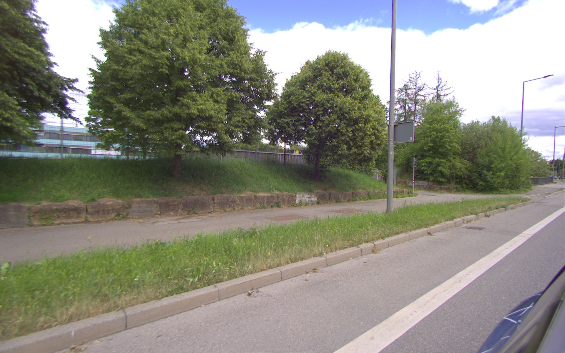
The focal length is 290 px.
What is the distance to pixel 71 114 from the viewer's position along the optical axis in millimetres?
12405

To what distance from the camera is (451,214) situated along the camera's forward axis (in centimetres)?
896

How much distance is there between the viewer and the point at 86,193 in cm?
1016

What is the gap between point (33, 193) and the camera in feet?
30.2

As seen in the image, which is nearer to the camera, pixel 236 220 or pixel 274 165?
pixel 236 220

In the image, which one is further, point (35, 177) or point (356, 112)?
point (356, 112)

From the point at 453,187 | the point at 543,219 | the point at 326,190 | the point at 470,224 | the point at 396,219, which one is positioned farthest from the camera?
the point at 453,187

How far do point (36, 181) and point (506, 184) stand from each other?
33.8 meters

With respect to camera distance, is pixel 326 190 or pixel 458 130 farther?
pixel 458 130

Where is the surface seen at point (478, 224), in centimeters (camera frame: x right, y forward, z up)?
(597, 873, -149)

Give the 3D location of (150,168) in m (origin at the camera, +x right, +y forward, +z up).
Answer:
(-5.86, 13.30, 0.23)

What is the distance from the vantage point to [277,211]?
42.1 feet

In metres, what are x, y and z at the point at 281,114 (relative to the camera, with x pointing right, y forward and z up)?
(0.14, 17.01, 3.31)

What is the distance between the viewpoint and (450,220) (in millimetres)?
8580

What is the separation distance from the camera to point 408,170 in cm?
3210

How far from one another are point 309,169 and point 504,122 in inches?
940

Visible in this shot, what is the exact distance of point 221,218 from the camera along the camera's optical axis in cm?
1061

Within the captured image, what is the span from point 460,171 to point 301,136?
62.1 feet

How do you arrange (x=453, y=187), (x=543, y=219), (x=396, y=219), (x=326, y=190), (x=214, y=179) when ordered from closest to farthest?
(x=396, y=219) → (x=543, y=219) → (x=214, y=179) → (x=326, y=190) → (x=453, y=187)

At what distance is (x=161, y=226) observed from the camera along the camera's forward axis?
8.91 m

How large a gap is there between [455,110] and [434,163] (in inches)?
305

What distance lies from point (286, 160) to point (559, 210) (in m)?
14.4

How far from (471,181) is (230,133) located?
1048 inches
